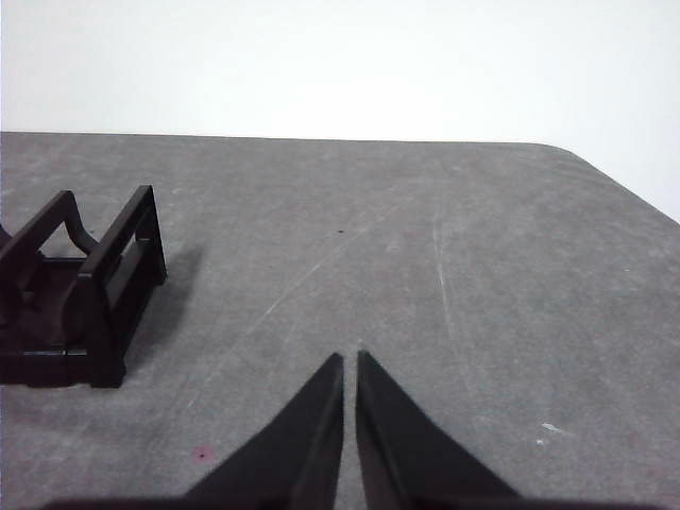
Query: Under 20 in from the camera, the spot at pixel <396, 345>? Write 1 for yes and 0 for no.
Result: 1
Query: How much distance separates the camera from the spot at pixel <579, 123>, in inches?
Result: 29 in
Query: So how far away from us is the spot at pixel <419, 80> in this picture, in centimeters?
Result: 69 cm
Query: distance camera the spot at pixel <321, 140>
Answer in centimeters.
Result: 71 cm
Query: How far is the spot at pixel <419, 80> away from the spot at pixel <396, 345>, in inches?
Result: 19 in
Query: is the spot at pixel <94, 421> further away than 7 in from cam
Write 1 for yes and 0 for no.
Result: 1
